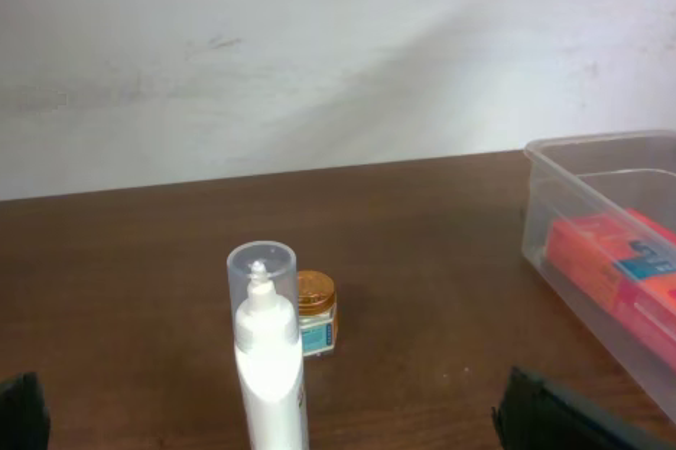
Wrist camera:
<question>Moving sideways, through which edge could the container located at (x=646, y=183) leave the frame after the shorter trip: left or right?</question>
<answer>right</answer>
<question>For the orange box located at (x=675, y=313) to come late in a sideways sweep across the picture, which side should the sweep start on, right or left?</question>
<answer>left</answer>
<question>If you swept your gaze across the photo from one side edge to the other, which edge, left or right, should you start from to reach the container located at (x=646, y=183) as late as possible?</question>
<answer>left</answer>
<question>Which way should the orange box located at (x=675, y=313) slide to reach the farther side edge of the photo, left or right?</question>
<answer>left</answer>
